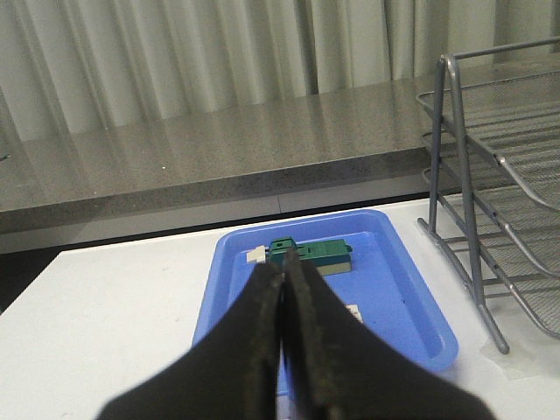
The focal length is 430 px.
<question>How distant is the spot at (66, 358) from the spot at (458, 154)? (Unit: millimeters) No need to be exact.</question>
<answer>About 510 mm.</answer>
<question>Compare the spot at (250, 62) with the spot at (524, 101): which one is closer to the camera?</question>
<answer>The spot at (524, 101).</answer>
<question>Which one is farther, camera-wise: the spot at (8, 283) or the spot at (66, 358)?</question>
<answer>The spot at (8, 283).</answer>
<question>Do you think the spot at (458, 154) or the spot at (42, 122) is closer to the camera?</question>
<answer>The spot at (458, 154).</answer>
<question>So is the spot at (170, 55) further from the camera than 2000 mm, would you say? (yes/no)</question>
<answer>No.</answer>
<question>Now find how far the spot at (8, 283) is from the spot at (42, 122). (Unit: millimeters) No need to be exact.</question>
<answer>About 708 mm.</answer>
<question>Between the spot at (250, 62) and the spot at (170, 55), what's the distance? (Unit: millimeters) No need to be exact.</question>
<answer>About 239 mm.</answer>
